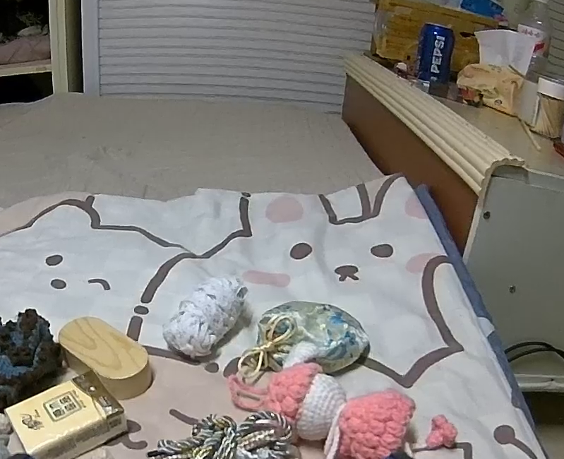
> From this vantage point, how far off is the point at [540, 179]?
Looks like 0.465 meters.
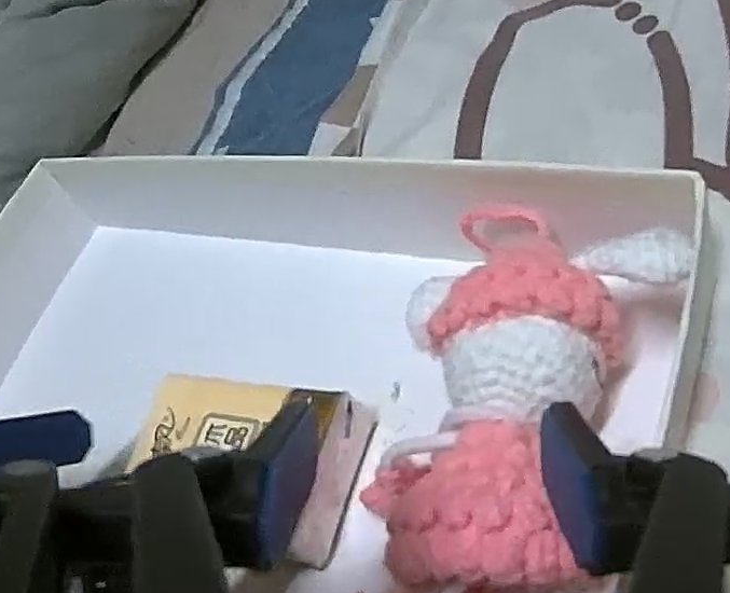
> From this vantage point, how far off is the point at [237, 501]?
Looks like 0.104 meters.
